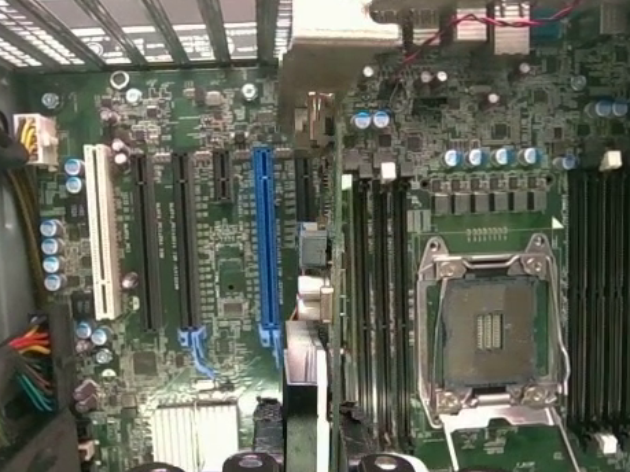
Ignore everything else; how wide is the CPU socket at (490, 349)?
A: 4 cm B: 8 cm

B: 8 cm

